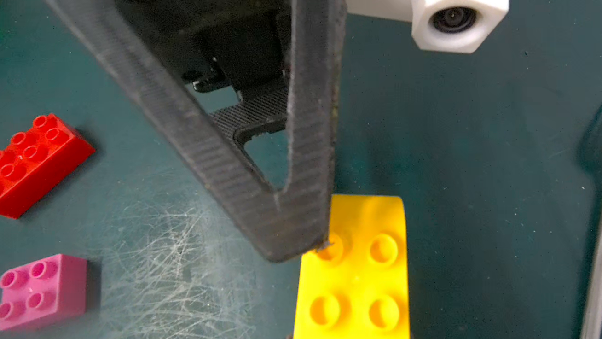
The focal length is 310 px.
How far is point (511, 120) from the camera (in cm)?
22.8
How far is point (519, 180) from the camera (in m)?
0.210
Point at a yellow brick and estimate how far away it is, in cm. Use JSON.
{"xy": [351, 310], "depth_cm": 8.7}
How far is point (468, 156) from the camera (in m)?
0.218
